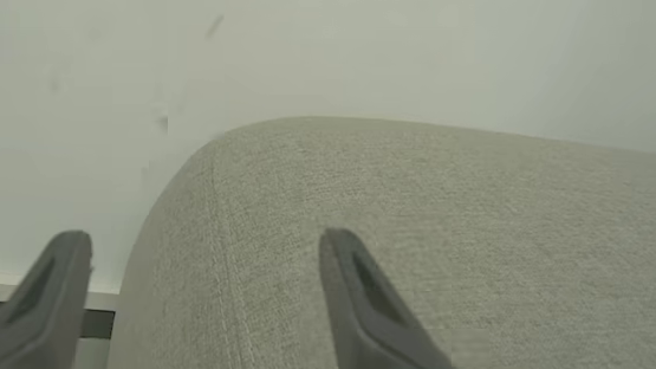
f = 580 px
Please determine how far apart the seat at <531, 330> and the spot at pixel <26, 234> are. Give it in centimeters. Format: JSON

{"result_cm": 43.3}

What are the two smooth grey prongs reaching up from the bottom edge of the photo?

Gripper fingers

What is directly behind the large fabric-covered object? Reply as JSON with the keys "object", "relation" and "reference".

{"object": "pale wall", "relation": "behind", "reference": "large fabric-covered object"}

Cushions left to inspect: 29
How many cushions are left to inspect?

29 cushions

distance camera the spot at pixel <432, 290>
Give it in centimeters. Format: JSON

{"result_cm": 19.6}

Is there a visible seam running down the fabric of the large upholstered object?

Yes, a seam runs down the fabric near its left side.

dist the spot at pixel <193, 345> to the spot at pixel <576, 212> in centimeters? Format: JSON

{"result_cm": 17.5}

